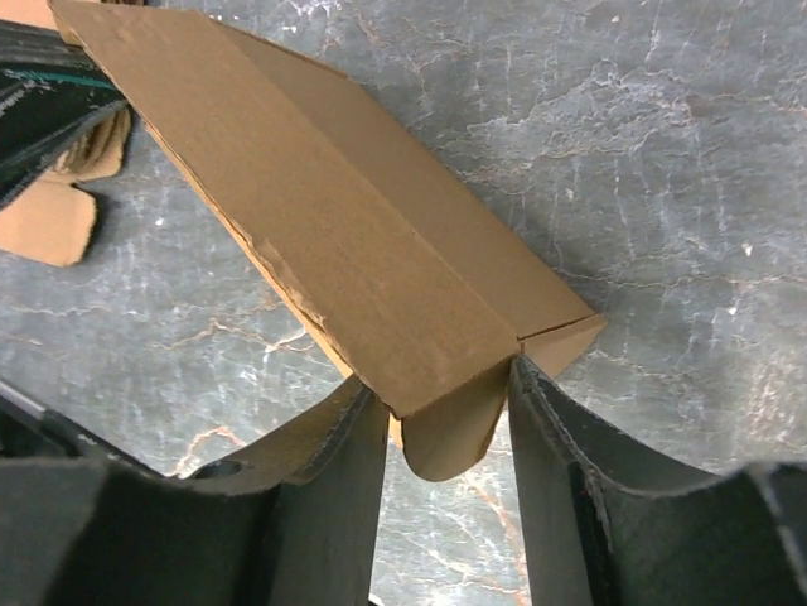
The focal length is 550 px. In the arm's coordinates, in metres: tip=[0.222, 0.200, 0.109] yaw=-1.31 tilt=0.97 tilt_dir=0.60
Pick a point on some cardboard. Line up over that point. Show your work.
Cardboard: pixel (421, 293)
Spot straight below the gripper: (447, 366)
Offset right in the picture ≈ -0.003 m
Offset up in the picture ≈ 0.019 m
Picture right, in the arm's axes = (cos(yaw), sin(yaw)) = (cos(-1.31), sin(-1.31)) = (0.258, -0.966)
Picture up, in the arm's axes = (-sin(yaw), cos(yaw)) = (0.966, 0.258)
Move = offset right × picture right + offset up × picture up = -0.003 × (0.258, -0.966) + 0.019 × (0.966, 0.258) = (0.018, 0.008) m
New position = tip + move = (0.222, 0.200) + (0.018, 0.008) = (0.240, 0.208) m
Distance to move = √(0.018² + 0.008²) = 0.01970 m
Lined up already (within 0.02 m)? 0.01970 < 0.02, so yes
